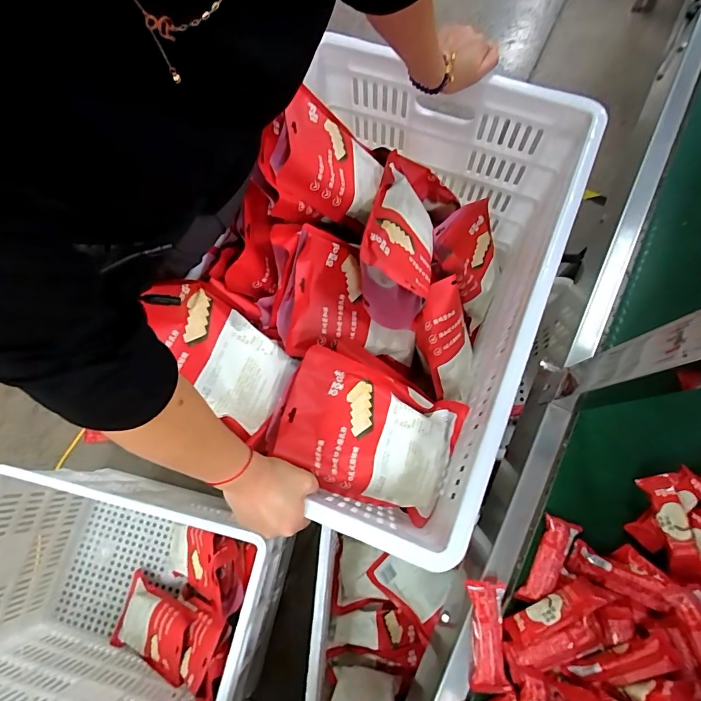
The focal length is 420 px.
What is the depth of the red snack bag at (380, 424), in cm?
59.4
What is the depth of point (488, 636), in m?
0.583
